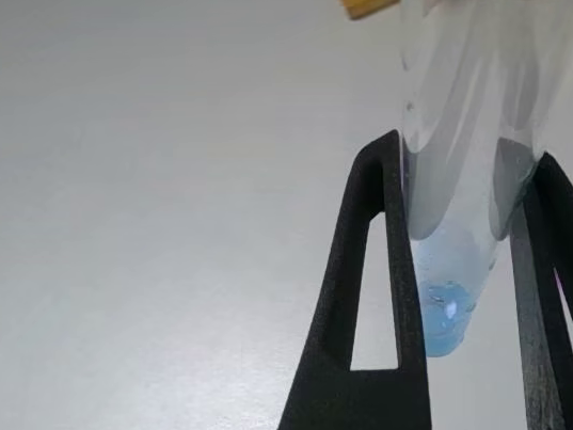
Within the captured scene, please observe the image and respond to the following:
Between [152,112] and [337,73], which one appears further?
[152,112]

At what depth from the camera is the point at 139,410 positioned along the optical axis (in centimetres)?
36.2

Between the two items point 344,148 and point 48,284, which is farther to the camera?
point 48,284

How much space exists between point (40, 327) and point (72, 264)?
0.120 feet

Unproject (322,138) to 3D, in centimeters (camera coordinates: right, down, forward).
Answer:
(2.1, -4.2, 37.7)

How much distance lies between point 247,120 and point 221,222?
0.061m

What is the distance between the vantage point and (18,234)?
427 millimetres

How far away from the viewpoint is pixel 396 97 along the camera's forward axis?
37.0 cm

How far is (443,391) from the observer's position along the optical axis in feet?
1.021

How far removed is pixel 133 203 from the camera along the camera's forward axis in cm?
40.6

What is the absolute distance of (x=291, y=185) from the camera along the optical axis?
14.75 inches

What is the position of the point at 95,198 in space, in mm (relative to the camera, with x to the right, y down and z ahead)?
(-106, -10, 417)

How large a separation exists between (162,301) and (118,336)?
28 mm

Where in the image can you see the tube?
(497, 35)

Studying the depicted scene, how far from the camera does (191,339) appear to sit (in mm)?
365

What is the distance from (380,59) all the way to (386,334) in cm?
15.5

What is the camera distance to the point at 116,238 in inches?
15.83

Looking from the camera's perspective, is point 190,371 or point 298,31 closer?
point 190,371
